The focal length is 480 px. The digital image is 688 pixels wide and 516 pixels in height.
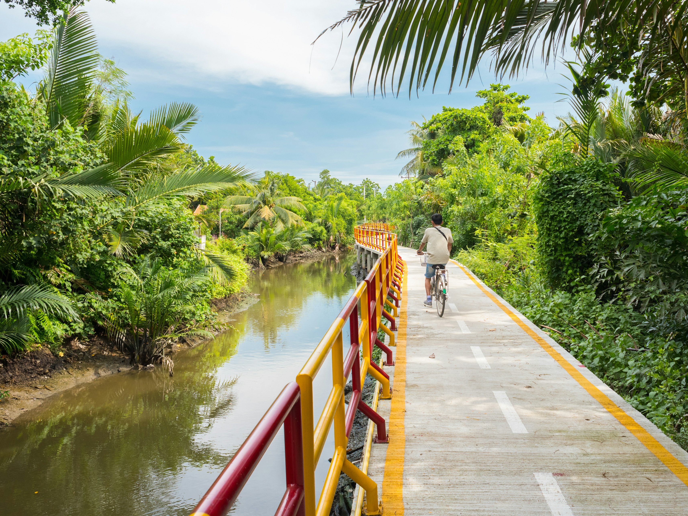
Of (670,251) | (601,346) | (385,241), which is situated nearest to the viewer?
(670,251)

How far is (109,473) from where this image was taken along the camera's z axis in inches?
273

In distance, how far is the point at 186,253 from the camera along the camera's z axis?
13130mm

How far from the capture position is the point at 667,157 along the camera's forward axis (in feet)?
22.4

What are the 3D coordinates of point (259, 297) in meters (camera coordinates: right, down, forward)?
(-4.03, 1.86, 23.04)

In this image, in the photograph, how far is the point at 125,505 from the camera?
6.15 m

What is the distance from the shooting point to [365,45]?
7.05 ft

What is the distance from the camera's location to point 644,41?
177 inches

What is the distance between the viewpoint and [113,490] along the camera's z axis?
649 cm

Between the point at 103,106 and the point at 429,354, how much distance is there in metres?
11.0

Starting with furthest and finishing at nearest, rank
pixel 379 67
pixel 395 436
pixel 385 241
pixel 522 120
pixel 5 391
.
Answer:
pixel 522 120 > pixel 385 241 > pixel 5 391 > pixel 395 436 > pixel 379 67

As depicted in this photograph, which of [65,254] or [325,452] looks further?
[65,254]

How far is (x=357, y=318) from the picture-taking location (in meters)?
4.06

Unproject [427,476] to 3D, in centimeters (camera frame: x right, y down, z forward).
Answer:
(61, 160, 355)

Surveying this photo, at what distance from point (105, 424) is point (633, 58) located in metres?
9.41

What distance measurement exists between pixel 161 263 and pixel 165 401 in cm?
438

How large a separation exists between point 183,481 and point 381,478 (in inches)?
171

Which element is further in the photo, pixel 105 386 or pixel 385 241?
pixel 385 241

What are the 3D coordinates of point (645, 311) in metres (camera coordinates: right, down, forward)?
(4.13, 0.73, 6.60)

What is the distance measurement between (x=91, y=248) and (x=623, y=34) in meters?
10.4

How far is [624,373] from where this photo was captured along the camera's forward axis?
6.20 meters

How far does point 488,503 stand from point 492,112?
39.0 m

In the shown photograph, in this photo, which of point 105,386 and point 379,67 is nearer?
point 379,67
